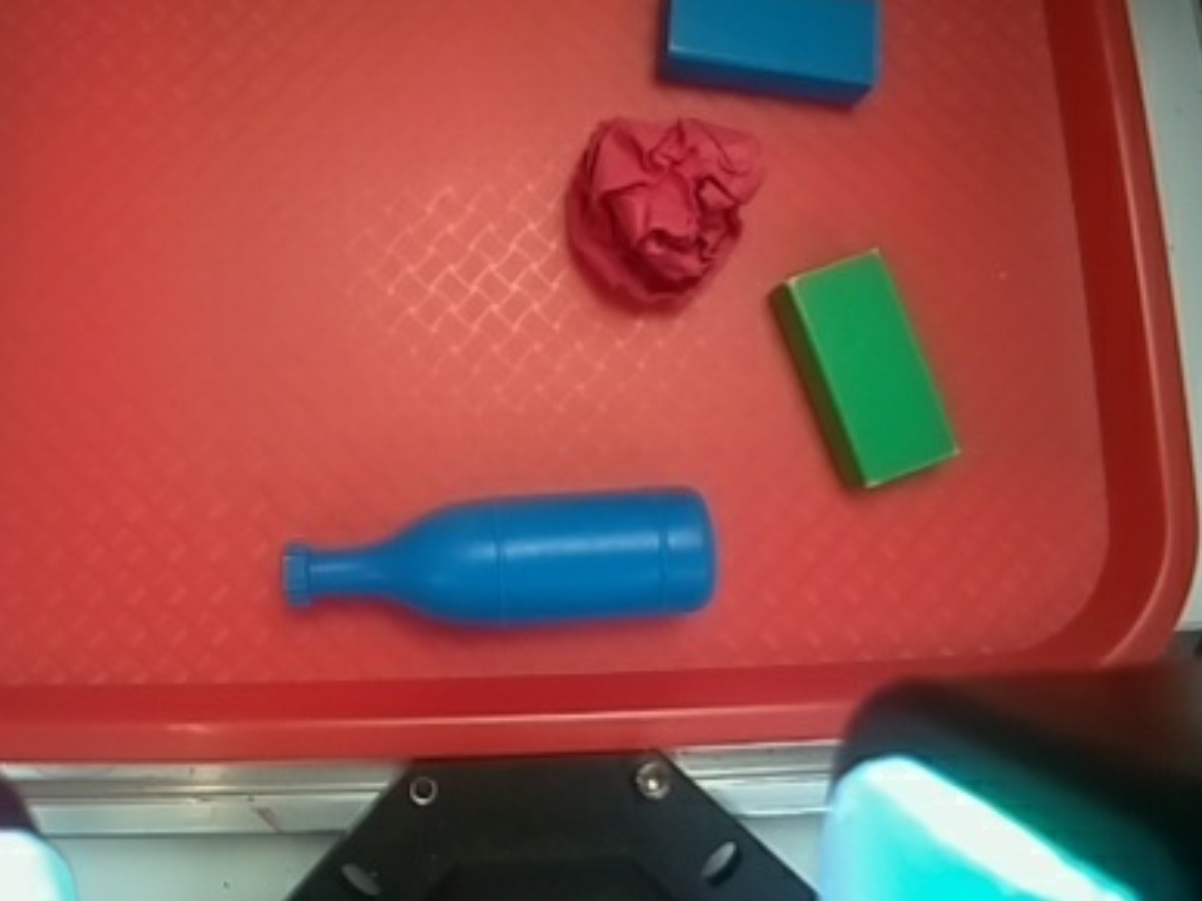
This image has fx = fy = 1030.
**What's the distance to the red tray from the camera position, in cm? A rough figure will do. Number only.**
27

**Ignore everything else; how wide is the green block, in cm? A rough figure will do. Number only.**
3

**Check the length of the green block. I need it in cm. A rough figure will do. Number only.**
6

